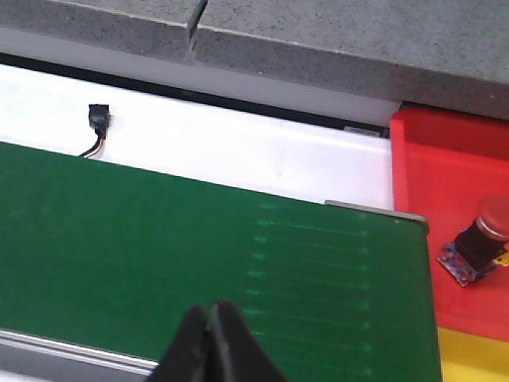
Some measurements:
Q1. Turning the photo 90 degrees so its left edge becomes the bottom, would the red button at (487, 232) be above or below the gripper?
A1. Above.

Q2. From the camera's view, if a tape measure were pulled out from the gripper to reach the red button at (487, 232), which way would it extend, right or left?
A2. Right.

